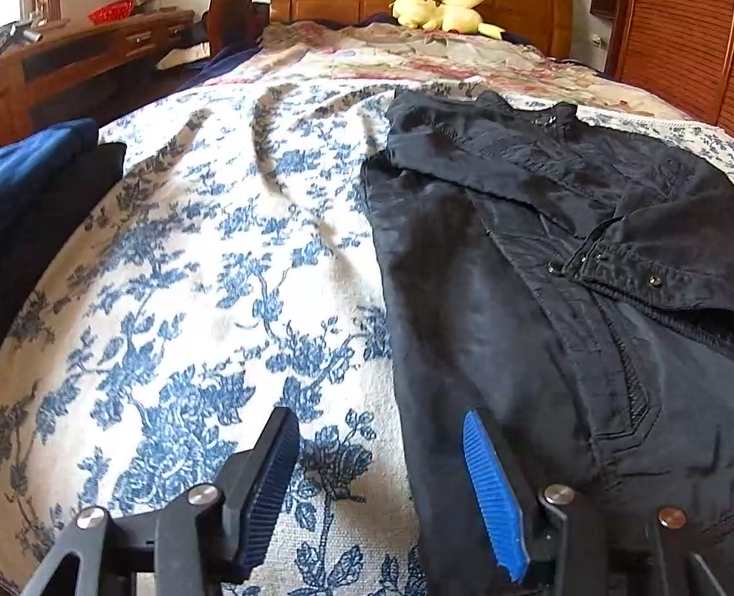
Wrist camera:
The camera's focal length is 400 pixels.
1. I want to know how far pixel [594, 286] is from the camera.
0.19 meters
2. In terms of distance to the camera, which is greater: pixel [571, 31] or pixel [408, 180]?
pixel [571, 31]
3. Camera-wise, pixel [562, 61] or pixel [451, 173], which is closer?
pixel [451, 173]
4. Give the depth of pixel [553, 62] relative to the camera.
1.40 meters
